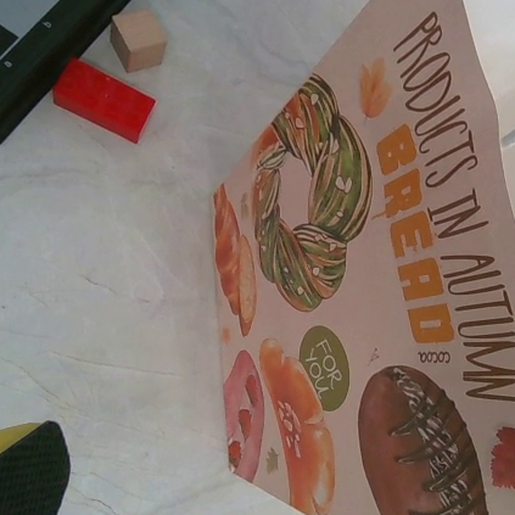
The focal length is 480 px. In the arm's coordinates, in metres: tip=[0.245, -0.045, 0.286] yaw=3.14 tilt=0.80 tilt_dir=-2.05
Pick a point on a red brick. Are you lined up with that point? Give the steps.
Red brick: pixel (102, 99)
Going straight down, the gripper lands at: (131, 402)
Offset right in the picture: about -0.037 m
Offset up in the picture: about 0.211 m
Picture right, in the arm's axes = (cos(yaw), sin(yaw)) = (cos(3.14), sin(3.14)) = (-1.000, 0.002)
Picture up, in the arm's axes = (-sin(yaw), cos(yaw)) = (-0.002, -1.000)
Move = offset right * picture right + offset up * picture up = -0.037 * (-1.000, 0.002) + 0.211 * (-0.002, -1.000) = (0.037, -0.211) m
New position = tip + move = (0.245, -0.045) + (0.037, -0.211) = (0.282, -0.256) m
Length of the move = sqrt(0.037^2 + (-0.211)^2) = 0.214 m
Lined up (within 0.02 m)? 0.214 >= 0.02, so no
